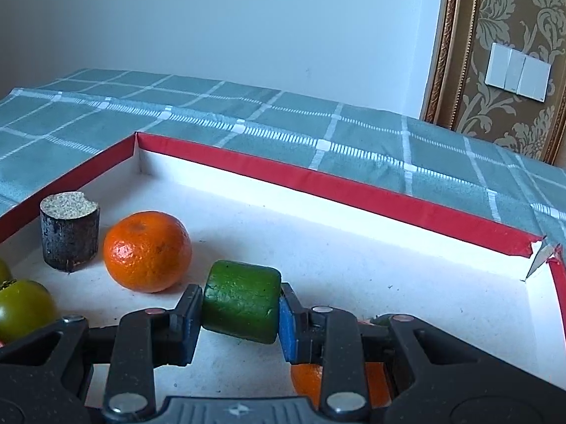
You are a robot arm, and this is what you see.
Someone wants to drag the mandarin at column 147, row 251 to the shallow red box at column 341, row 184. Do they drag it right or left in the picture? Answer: right
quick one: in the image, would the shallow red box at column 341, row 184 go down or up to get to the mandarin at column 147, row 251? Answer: down
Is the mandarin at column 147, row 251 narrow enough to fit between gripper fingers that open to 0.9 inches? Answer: no
